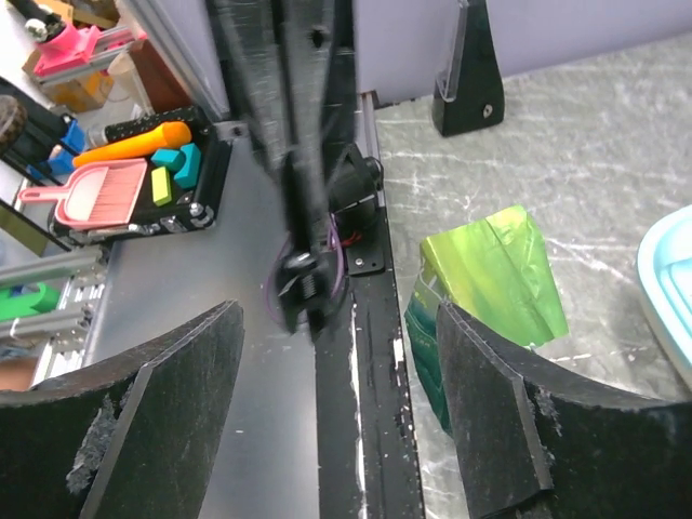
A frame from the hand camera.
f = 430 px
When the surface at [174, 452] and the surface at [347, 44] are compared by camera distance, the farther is the surface at [347, 44].
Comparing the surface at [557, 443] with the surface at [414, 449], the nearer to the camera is the surface at [557, 443].
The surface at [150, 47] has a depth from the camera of 71 cm.
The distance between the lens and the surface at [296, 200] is 18 cm.
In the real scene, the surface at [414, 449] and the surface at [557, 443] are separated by 47 cm, point to point.
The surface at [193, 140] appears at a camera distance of 76 cm.
